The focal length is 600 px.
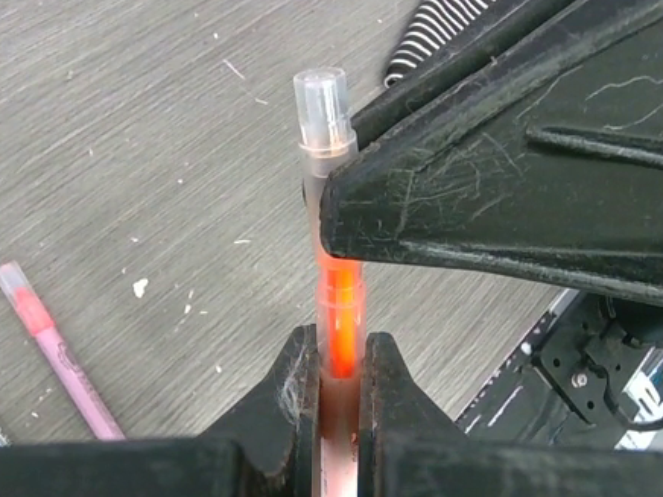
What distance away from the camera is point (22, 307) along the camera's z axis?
299mm

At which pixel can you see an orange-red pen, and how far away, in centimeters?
(339, 304), 10.8 centimeters

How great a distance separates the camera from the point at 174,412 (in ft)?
1.053

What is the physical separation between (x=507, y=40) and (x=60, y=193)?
28.8 cm

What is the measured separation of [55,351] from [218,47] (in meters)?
0.211

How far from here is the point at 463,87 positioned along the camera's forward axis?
9.2 cm

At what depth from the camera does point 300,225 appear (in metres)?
0.376

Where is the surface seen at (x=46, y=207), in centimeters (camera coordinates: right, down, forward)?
(-15.4, -2.2, 32.4)

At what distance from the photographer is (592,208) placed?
10.1 cm

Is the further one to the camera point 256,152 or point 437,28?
point 437,28

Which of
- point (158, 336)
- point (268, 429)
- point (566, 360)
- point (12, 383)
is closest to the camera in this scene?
point (268, 429)

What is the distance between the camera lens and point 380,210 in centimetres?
9.3

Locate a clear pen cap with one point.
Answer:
[326,113]

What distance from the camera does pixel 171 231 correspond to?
0.346 m

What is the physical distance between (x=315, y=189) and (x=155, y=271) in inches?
10.13

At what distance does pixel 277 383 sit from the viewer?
0.106 metres

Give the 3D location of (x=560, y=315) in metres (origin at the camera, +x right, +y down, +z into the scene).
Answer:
(0.169, 0.050, 0.435)

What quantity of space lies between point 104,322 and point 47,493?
0.307 m

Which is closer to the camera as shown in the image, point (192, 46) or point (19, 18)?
point (19, 18)
